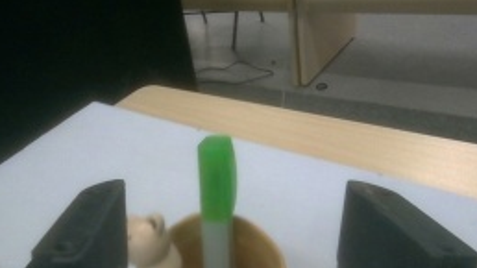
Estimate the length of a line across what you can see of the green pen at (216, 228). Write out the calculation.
Actual size ≈ 1.5 cm
Endpoints: (201, 229), (231, 228)
Size in pixels = sqrt((231 - 201)^2 + (229 - 228)^2) = 30 px
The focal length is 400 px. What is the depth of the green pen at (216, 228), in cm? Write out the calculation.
Depth = focal length * actual size / size in pixels = 400 * 1.5 / 30 = 20.0 cm
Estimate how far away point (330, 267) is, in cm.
27.8
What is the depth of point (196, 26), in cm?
246.5
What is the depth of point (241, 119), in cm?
48.0
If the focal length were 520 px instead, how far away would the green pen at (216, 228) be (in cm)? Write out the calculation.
Depth = focal length * actual size / size in pixels = 520 * 1.5 / 30 = 26.0 cm
